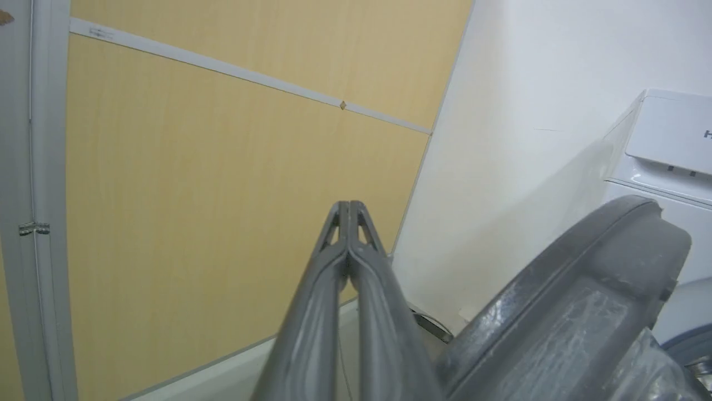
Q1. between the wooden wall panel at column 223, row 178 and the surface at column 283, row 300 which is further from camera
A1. surface at column 283, row 300

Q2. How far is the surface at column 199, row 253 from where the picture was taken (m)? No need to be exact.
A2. 0.56

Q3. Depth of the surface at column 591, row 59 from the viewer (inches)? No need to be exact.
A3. 30

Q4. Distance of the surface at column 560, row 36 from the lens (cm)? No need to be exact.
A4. 79

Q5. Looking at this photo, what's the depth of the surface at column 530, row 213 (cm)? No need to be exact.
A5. 88

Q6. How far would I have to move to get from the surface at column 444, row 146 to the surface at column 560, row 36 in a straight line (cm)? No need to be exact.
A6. 48

